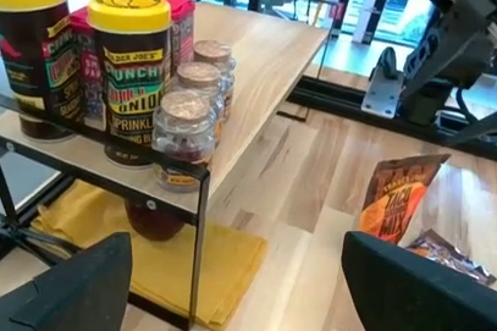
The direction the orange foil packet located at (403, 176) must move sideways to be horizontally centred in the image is left.
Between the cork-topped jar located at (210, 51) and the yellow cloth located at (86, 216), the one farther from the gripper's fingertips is the yellow cloth.
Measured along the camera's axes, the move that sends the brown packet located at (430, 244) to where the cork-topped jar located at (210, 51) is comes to 249mm left, 168mm up and 133mm back.
